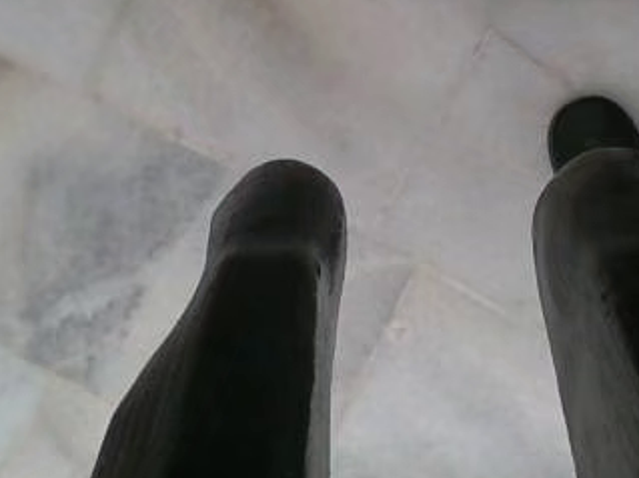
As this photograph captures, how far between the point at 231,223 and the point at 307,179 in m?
0.011

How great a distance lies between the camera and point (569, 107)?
0.573 metres

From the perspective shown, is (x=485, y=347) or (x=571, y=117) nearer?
(x=571, y=117)

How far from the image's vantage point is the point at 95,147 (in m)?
0.679

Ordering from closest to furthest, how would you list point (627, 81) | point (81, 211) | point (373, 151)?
1. point (627, 81)
2. point (373, 151)
3. point (81, 211)

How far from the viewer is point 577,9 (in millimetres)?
559

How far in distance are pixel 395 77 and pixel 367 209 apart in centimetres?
10.4

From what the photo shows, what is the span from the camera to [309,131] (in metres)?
0.629

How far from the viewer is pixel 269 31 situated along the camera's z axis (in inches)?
24.34

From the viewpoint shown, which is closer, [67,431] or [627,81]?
[627,81]

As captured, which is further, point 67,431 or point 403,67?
point 67,431

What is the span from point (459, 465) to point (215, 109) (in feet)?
1.129

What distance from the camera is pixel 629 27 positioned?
21.78 inches

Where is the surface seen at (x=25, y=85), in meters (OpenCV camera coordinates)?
(-0.240, -0.127, 0.682)

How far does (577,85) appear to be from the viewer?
22.47 inches

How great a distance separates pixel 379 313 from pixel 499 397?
0.114 m

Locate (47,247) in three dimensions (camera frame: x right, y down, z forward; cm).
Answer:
(-22.8, 0.5, 71.2)

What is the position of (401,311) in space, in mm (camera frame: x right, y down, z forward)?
(65, 56, 647)

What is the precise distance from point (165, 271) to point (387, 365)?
19.7cm

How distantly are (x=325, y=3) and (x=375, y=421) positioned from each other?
33.4cm

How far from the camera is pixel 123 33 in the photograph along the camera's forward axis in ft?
2.129

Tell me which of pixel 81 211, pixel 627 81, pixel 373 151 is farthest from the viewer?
pixel 81 211

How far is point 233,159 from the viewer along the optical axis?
2.135ft
